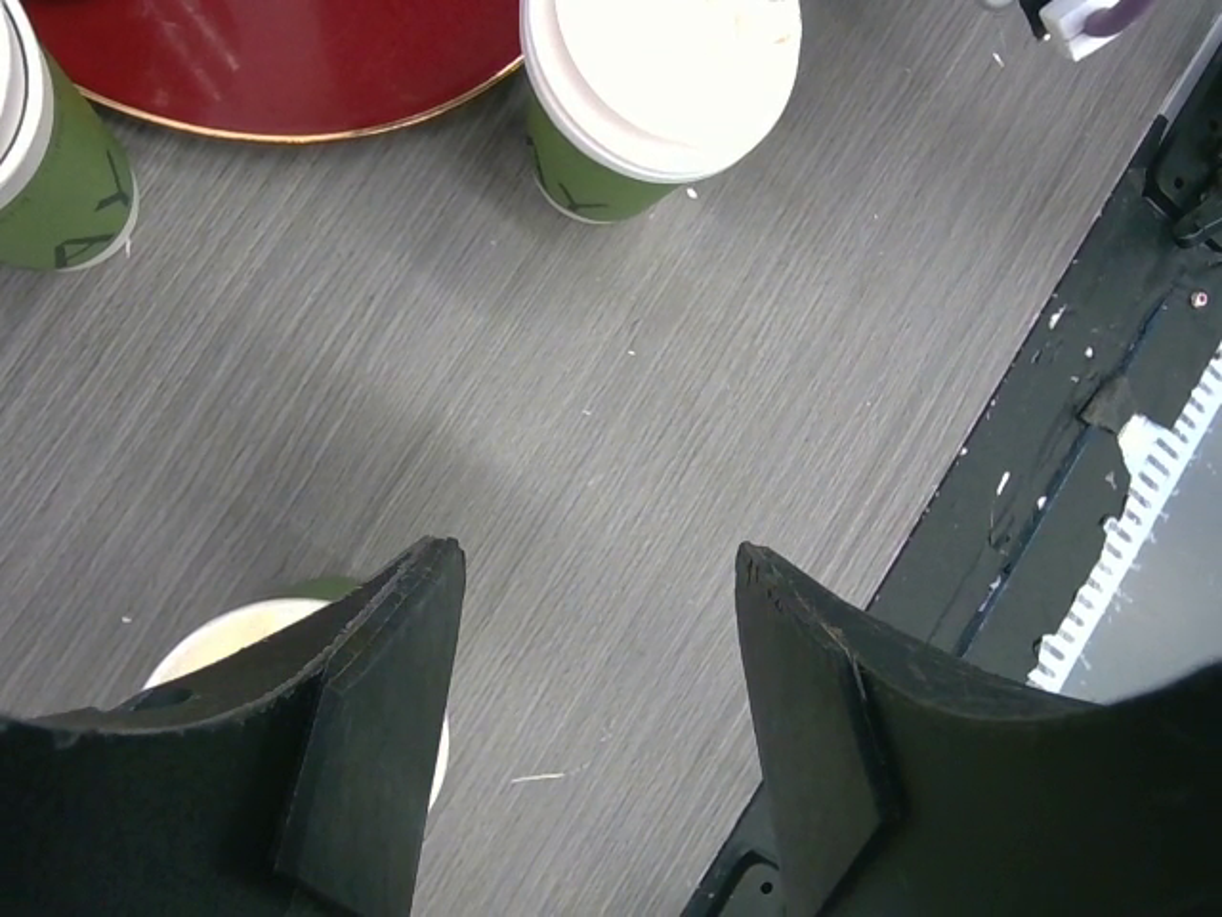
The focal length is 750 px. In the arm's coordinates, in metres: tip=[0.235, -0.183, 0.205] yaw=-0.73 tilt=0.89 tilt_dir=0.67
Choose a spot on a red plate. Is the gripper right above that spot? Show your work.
Red plate: at (294, 71)
Where the gripper would land: (512, 502)
Error right in the image ≈ -0.091 m
Error up in the image ≈ 0.178 m
Image right, in the arm's axes = (cos(yaw), sin(yaw)) = (cos(-0.73), sin(-0.73)) = (0.745, -0.667)
Image up, in the arm's axes = (-sin(yaw), cos(yaw)) = (0.667, 0.745)
Move = error right × image right + error up × image up = -0.091 × (0.745, -0.667) + 0.178 × (0.667, 0.745) = (0.051, 0.193) m
Target = tip + move = (0.235, -0.183) + (0.051, 0.193) = (0.286, 0.010) m
Length of the move = √(0.051² + 0.193²) = 0.200 m
Lined up (within 0.02 m)? 0.200 ≥ 0.02, so no
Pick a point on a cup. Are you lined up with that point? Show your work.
Cup: at (69, 195)
Where the gripper would land: (512, 502)
Error right in the image ≈ -0.147 m
Error up in the image ≈ 0.102 m
Image right, in the arm's axes = (cos(yaw), sin(yaw)) = (cos(-0.73), sin(-0.73)) = (0.745, -0.667)
Image up, in the arm's axes = (-sin(yaw), cos(yaw)) = (0.667, 0.745)
Move = error right × image right + error up × image up = -0.147 × (0.745, -0.667) + 0.102 × (0.667, 0.745) = (-0.041, 0.174) m
Target = tip + move = (0.235, -0.183) + (-0.041, 0.174) = (0.194, -0.009) m
Length of the move = √((-0.041)² + 0.174²) = 0.179 m
Lined up (within 0.02 m)? 0.179 ≥ 0.02, so no
